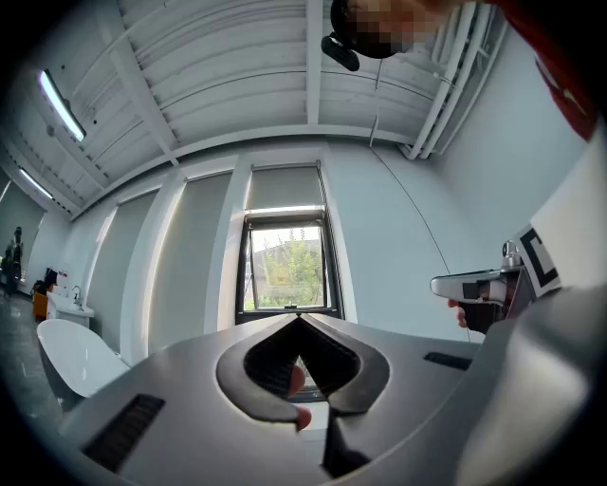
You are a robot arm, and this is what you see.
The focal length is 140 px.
Input: How far are the surface at (176, 302) and the surface at (334, 246) from each other? No need to be exact. Say it as you would aloud.
Output: fifty-three inches
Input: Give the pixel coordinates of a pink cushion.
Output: pink cushion not visible
Input: Can you see the pale grey panel? Yes or no?
Output: yes
Input: How far is the surface at (310, 221) from where the picture was taken? No need to be exact. Say it as you would aloud.
Output: forty-nine inches
